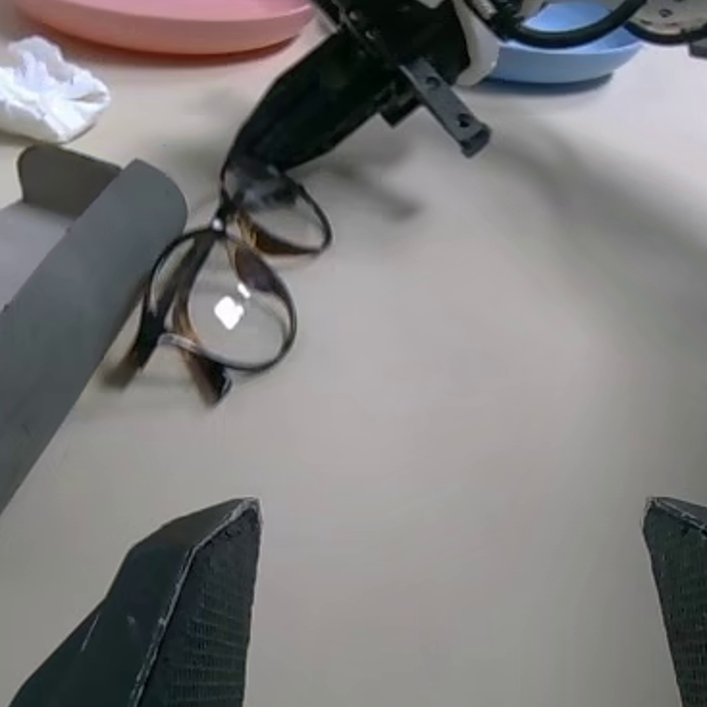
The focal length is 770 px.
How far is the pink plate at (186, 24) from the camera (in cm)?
42.0
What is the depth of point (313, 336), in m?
0.251
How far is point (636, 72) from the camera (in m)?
0.499
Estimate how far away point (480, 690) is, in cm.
17.0
